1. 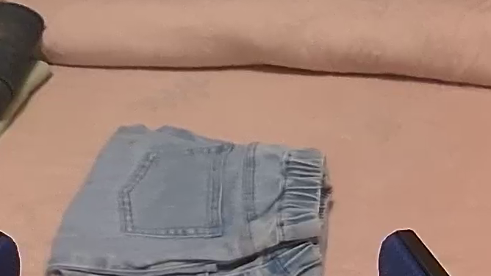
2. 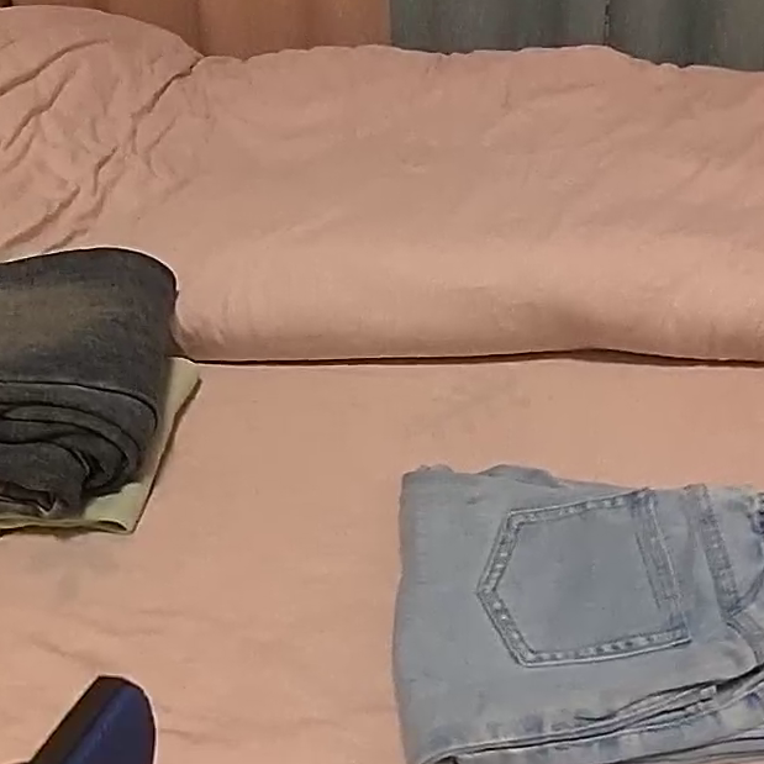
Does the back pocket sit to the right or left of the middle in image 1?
left

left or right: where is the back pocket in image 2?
right

